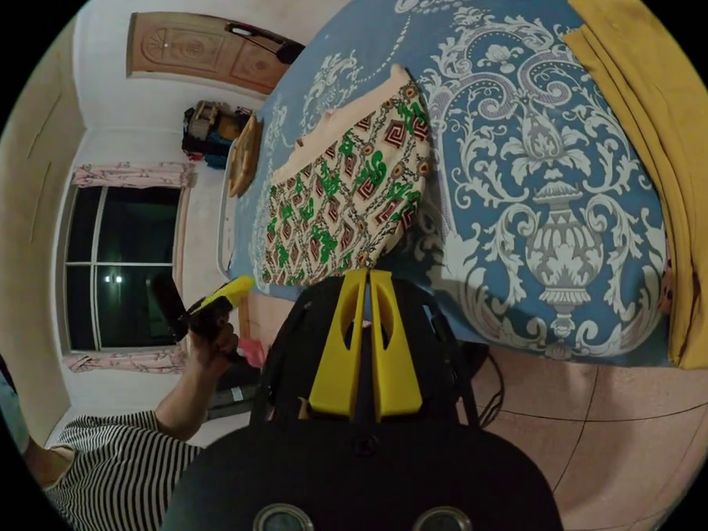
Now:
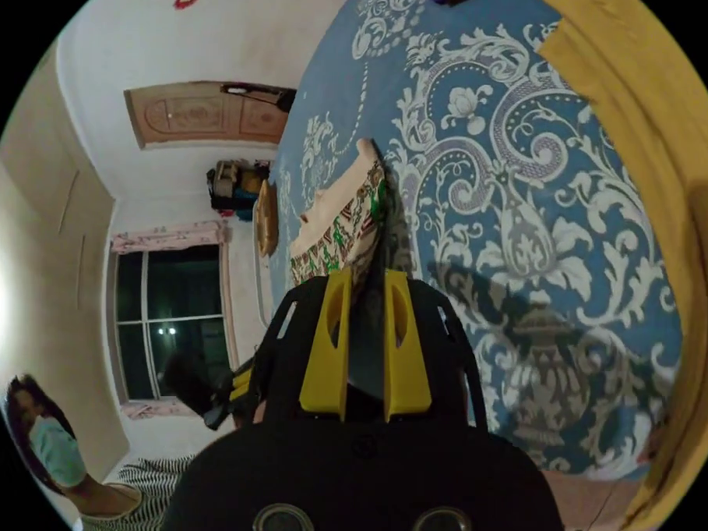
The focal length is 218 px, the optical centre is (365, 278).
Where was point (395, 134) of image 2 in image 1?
[431, 65]
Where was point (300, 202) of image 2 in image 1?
[296, 130]
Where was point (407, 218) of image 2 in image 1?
[434, 124]
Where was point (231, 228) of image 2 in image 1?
[197, 173]
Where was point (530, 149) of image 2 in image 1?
[546, 87]
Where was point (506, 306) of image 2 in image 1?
[527, 182]
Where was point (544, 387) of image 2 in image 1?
[565, 246]
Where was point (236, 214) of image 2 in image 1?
[205, 158]
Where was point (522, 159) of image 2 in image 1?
[540, 91]
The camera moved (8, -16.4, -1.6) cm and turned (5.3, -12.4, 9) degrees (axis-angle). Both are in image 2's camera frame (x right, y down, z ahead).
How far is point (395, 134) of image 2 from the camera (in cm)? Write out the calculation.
Same point in image 1: (431, 65)
Lens distortion: too large to triangulate
Estimated depth ≈ 32.2 cm
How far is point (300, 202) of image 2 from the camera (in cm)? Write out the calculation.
Same point in image 1: (296, 130)
Lens distortion: too large to triangulate
Estimated depth ≈ 86.3 cm
